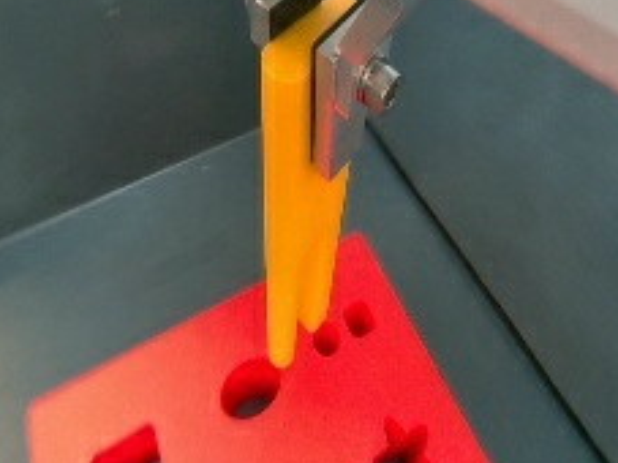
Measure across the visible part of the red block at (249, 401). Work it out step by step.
Actual size ≈ 24.6 cm
Opposite edges: (36, 401), (453, 401)
Size in the image = 453 − 36 = 417 px
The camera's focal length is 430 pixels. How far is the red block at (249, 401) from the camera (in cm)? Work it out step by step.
Depth = focal length × actual size ÷ size in the image = 430 × 24.6 ÷ 417 = 25.4 cm
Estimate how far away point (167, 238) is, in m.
0.363
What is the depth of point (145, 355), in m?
0.260
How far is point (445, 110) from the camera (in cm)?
38.6
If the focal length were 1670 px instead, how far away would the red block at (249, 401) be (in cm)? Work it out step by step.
Depth = focal length × actual size ÷ size in the image = 1670 × 24.6 ÷ 417 = 98.5 cm
